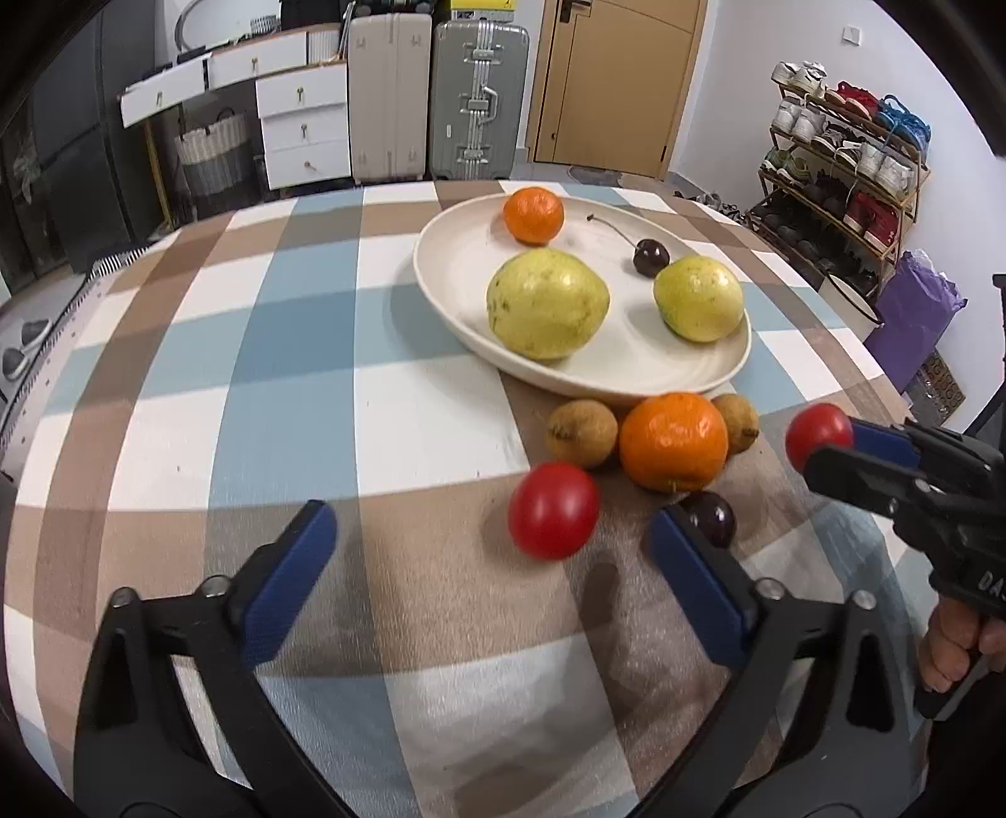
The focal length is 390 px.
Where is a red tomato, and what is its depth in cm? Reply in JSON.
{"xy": [554, 510], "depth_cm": 10.9}
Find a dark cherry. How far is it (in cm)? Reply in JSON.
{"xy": [713, 516], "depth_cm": 11.3}
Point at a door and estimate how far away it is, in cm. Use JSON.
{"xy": [610, 82], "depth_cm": 147.8}
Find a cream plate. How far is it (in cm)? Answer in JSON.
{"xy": [458, 251], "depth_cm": 22.8}
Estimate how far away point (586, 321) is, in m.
0.15
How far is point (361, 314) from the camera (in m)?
0.20
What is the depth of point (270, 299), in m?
0.20
